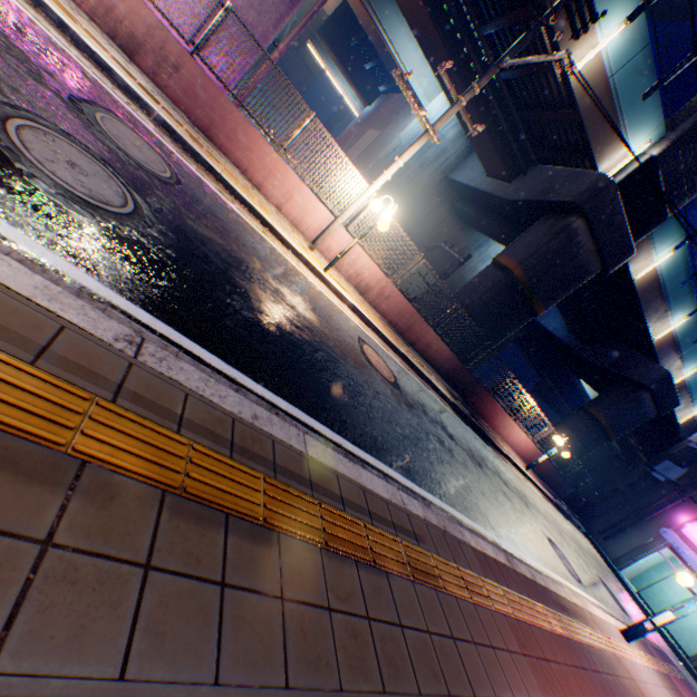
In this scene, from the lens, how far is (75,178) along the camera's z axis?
125 inches

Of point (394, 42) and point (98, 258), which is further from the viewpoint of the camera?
point (394, 42)

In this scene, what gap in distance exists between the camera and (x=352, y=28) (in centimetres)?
2430

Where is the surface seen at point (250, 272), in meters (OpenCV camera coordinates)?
(-1.44, -1.11, 5.24)

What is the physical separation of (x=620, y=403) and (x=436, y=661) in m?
24.9

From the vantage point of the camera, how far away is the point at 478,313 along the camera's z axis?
597 inches

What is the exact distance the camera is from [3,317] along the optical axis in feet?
5.09

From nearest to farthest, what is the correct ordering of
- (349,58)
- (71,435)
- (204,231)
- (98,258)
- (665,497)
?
(71,435) < (98,258) < (204,231) < (665,497) < (349,58)

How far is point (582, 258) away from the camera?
14.6 metres

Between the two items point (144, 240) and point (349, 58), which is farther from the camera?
point (349, 58)

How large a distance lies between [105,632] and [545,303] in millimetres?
17458

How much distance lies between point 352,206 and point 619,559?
2577 cm

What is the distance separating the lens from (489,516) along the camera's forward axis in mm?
6691

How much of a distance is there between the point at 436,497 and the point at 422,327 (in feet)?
27.6

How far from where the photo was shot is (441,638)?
2.52 metres

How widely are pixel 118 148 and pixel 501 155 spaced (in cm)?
1605

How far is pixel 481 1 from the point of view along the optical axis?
40.7 feet

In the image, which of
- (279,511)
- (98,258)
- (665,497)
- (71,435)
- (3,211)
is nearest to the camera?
(71,435)

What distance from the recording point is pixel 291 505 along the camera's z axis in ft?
7.24

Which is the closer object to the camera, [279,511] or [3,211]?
[279,511]

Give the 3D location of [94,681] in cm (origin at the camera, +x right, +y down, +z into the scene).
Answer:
(-74, 97, 103)

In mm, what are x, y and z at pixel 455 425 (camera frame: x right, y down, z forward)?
(3238, 2329, 10784)

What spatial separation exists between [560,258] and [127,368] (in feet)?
53.3
